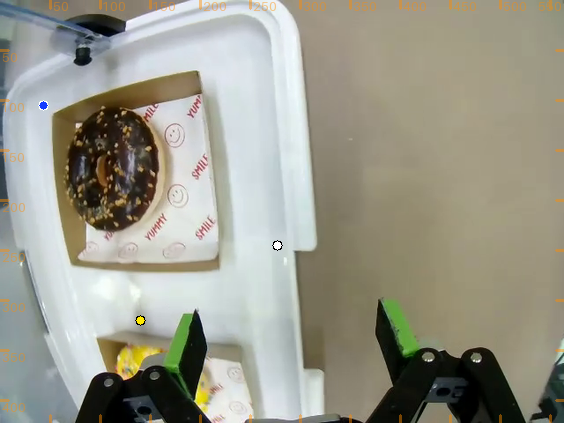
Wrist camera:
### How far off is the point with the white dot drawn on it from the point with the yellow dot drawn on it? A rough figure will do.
151 mm

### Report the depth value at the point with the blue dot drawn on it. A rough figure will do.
240 mm

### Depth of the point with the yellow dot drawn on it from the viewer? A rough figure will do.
262 mm

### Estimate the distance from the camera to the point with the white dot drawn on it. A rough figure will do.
225 mm

